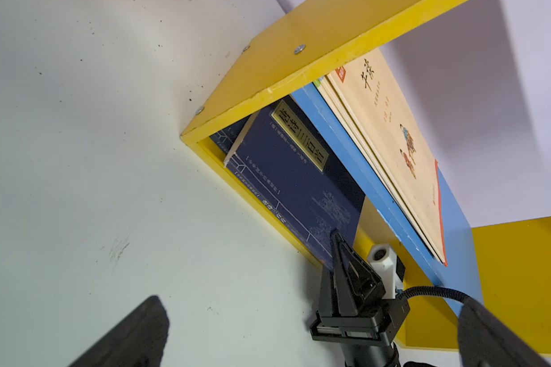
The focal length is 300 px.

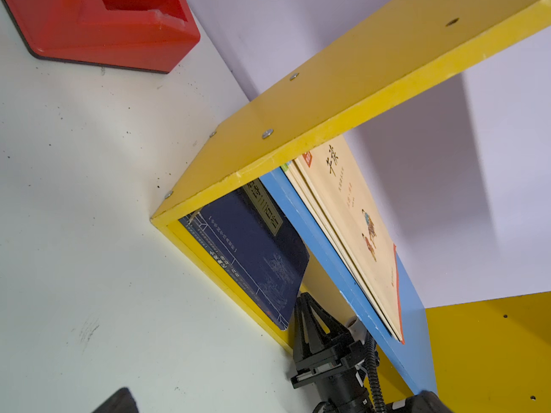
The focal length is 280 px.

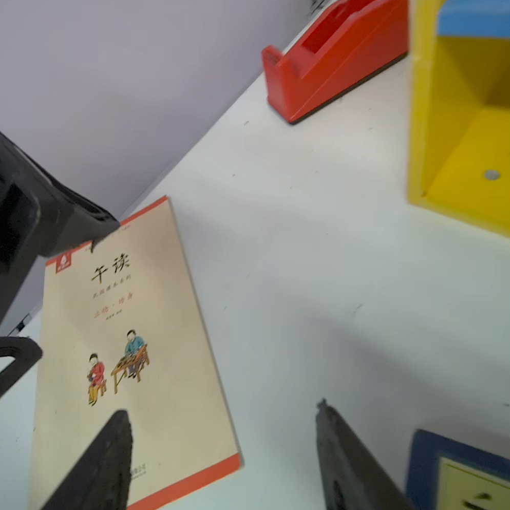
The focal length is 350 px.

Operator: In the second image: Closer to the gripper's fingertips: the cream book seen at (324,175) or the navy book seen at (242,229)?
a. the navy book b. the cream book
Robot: b
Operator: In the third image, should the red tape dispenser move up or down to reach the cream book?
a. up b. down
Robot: b
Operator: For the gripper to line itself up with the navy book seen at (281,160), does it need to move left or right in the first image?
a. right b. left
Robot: b
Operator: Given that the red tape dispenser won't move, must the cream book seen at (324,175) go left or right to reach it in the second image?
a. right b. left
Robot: b
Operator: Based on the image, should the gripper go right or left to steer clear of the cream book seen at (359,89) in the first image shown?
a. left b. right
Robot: a
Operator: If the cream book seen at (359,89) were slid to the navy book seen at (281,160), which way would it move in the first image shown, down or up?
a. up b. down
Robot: b
